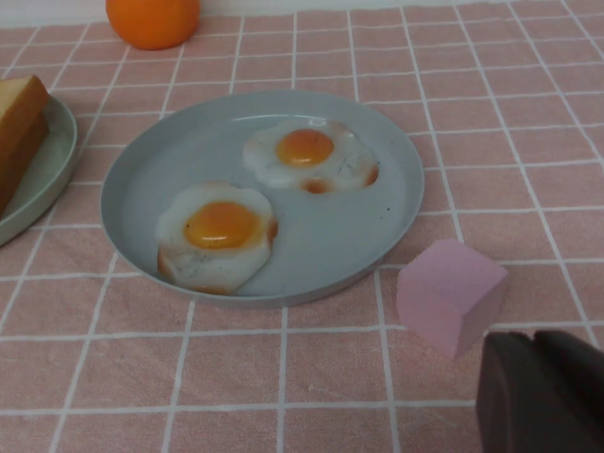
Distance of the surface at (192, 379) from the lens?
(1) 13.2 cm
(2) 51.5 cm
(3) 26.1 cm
3
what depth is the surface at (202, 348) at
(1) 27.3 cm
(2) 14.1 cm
1
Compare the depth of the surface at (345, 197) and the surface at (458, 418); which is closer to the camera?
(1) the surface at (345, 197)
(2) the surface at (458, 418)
2
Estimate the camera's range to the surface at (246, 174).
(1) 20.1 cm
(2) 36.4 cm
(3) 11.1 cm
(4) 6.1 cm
2
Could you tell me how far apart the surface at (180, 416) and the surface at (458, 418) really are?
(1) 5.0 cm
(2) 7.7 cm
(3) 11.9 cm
3
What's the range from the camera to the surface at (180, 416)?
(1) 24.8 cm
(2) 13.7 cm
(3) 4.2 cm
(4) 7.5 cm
1
